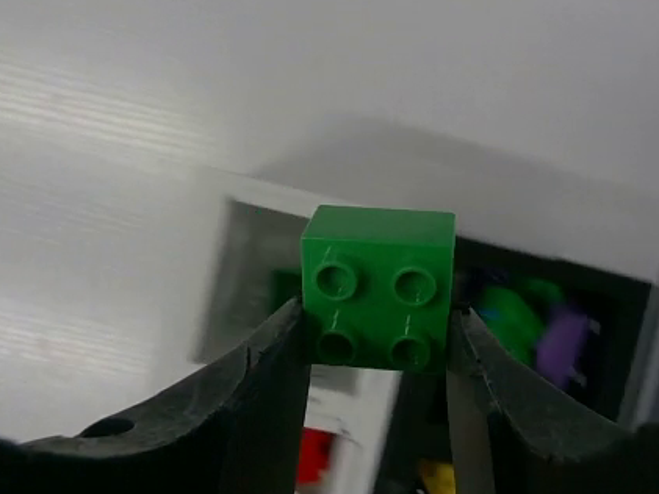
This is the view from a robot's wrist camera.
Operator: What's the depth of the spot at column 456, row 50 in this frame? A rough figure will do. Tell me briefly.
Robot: Measured from the camera, the spot at column 456, row 50 is 15 inches away.
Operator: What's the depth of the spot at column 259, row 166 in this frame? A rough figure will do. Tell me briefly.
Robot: Measured from the camera, the spot at column 259, row 166 is 16 inches away.
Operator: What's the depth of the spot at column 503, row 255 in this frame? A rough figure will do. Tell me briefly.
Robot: Measured from the camera, the spot at column 503, row 255 is 11 inches away.
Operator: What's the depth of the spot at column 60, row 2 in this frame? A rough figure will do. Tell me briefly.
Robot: Measured from the camera, the spot at column 60, row 2 is 16 inches away.
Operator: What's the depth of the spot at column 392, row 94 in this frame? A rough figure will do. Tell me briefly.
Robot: Measured from the camera, the spot at column 392, row 94 is 16 inches away.
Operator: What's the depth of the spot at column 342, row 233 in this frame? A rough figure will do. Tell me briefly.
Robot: Measured from the camera, the spot at column 342, row 233 is 5 inches away.
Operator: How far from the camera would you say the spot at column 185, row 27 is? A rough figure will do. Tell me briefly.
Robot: The spot at column 185, row 27 sits 16 inches from the camera.
